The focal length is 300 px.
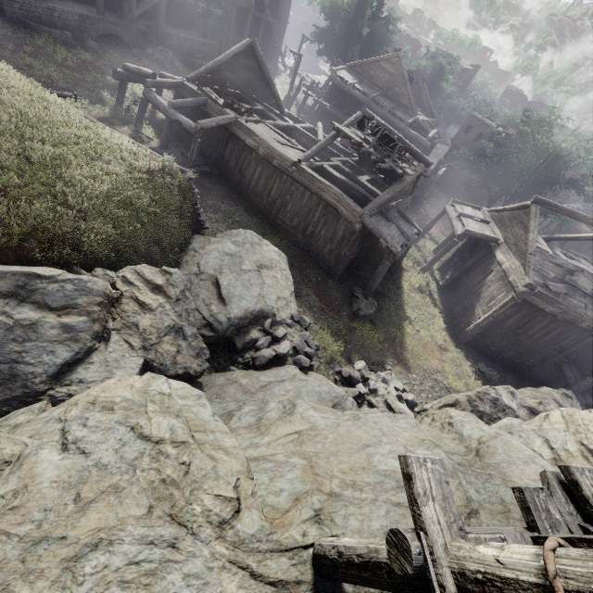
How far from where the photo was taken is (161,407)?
5031 mm

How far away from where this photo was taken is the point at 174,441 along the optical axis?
4.60 m

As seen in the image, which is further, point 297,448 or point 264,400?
point 264,400

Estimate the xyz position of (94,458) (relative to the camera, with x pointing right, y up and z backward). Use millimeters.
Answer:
(-2825, -2256, -4137)

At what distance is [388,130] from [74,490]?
753 inches

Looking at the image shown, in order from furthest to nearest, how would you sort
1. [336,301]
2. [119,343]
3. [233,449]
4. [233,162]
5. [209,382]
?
1. [233,162]
2. [336,301]
3. [209,382]
4. [119,343]
5. [233,449]

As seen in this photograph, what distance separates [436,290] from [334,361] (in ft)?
38.7

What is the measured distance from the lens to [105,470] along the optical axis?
407cm

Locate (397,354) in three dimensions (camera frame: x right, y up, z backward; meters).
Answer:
(4.94, -2.84, -14.56)

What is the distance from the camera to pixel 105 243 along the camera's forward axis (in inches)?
332

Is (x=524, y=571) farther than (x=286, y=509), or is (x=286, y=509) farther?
(x=286, y=509)

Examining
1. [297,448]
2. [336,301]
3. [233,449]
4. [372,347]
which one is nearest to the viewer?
[233,449]

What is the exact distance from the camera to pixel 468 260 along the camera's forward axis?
19.8 meters

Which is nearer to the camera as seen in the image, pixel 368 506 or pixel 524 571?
pixel 524 571

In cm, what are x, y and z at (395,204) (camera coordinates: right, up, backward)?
(595, 556, -1789)

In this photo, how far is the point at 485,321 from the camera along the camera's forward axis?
1639cm

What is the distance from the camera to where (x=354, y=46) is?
121ft

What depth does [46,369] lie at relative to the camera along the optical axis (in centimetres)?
637

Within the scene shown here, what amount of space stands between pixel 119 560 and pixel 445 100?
86336mm

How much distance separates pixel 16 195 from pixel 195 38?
27823 millimetres

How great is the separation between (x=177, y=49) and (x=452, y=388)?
108 ft

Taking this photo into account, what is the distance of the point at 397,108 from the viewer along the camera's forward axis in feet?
92.2

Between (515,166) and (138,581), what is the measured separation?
36.4 meters
